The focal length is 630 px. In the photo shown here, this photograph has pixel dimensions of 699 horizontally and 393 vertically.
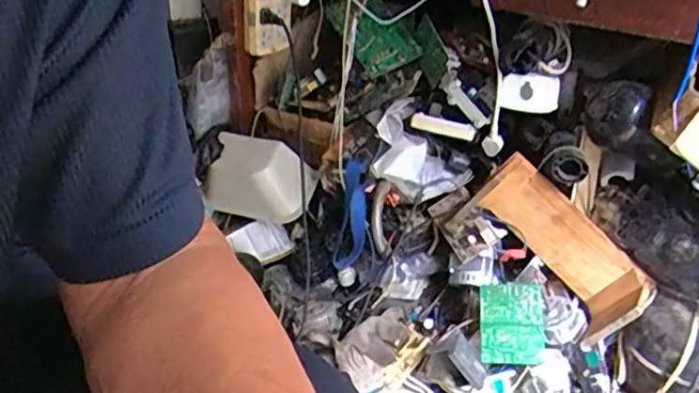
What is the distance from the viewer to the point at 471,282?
3.389 feet

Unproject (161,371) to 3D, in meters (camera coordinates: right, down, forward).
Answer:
(-0.081, 0.075, 0.268)

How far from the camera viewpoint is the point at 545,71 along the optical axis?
0.977m

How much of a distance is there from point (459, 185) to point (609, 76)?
0.300 meters

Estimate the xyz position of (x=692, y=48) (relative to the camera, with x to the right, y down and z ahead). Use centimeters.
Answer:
(45.6, -19.6, 83.2)

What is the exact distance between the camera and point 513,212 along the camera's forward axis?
3.501 feet

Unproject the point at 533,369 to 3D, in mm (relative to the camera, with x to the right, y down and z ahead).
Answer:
(280, 262, 954)

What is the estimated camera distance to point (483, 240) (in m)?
1.011

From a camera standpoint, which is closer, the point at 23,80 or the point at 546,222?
the point at 23,80

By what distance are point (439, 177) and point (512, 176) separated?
0.134 metres

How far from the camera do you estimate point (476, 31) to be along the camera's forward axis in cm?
101.3

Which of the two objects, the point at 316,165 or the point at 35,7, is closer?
the point at 35,7

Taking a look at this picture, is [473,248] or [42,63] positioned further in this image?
[473,248]

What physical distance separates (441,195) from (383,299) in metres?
0.213

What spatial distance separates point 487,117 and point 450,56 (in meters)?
0.121

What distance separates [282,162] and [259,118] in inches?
5.04

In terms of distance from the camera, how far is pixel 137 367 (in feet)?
0.919

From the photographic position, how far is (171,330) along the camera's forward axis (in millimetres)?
286

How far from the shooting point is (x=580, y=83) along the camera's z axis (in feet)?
3.458

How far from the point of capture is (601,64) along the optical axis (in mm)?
1002

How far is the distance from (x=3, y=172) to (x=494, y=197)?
2.965 ft
